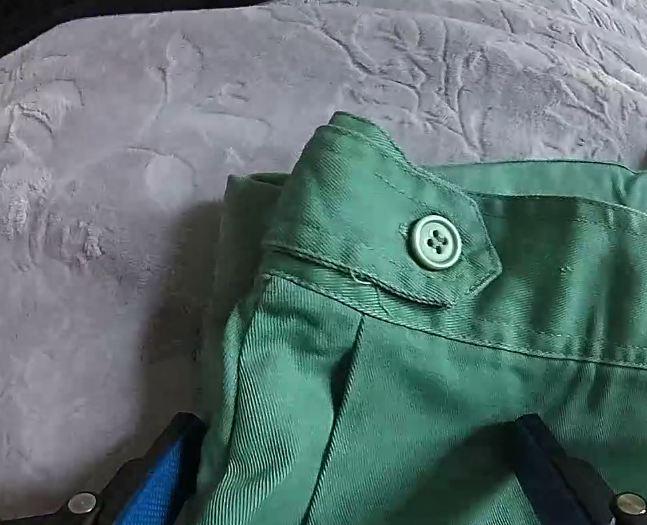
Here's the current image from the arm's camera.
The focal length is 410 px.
Operator: What's the depth to the spot at x=374, y=242?
A: 18.6 centimetres
B: 5.8 centimetres
C: 33.2 centimetres
D: 10.4 centimetres
Robot: D
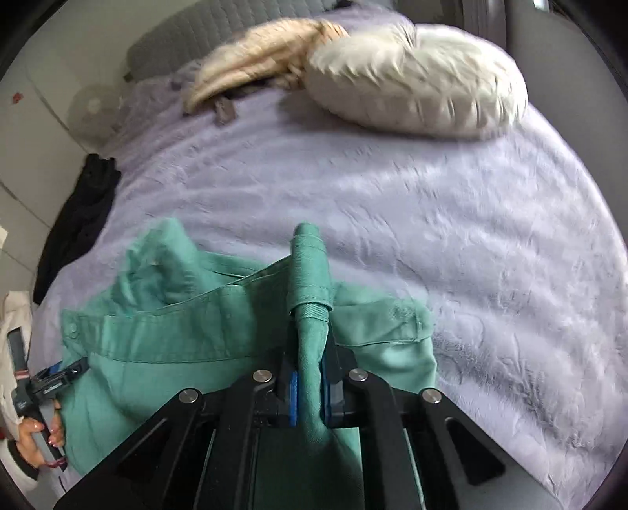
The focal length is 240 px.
Operator: What's the depth to the spot at x=294, y=296?
A: 3.5 centimetres
B: 10.6 centimetres
C: 6.1 centimetres
Robot: B
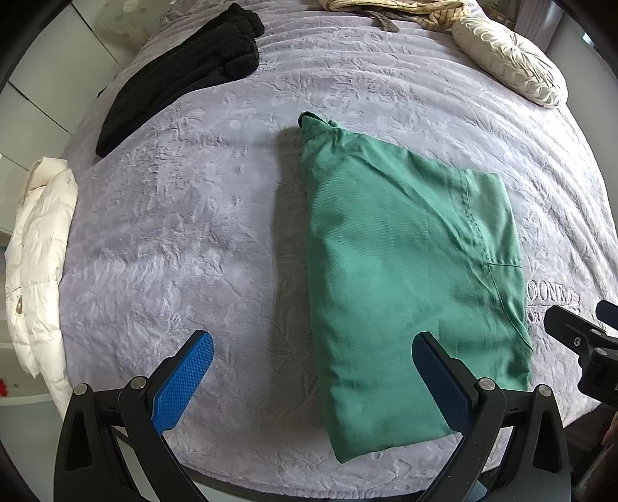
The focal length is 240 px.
Operator: What's the depth to the spot at x=303, y=162?
A: 30.1 centimetres
B: 54.9 centimetres
Robot: A
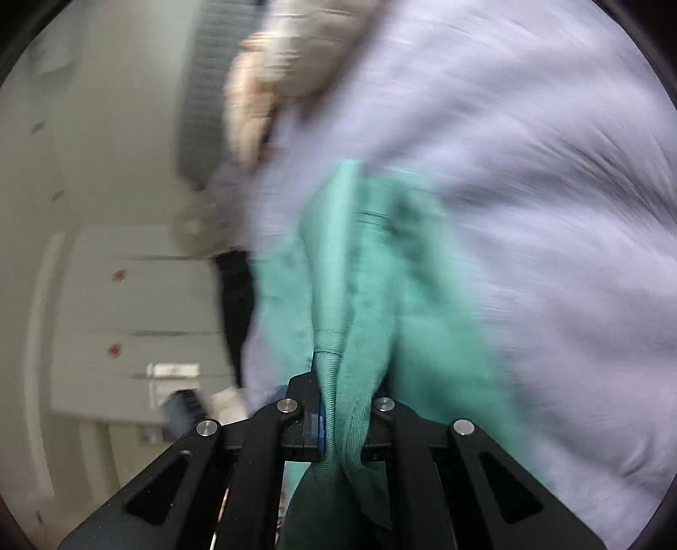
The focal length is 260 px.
Operator: What's the depth to the spot at x=118, y=326?
A: 81.0 centimetres
B: 167.5 centimetres
Robot: B
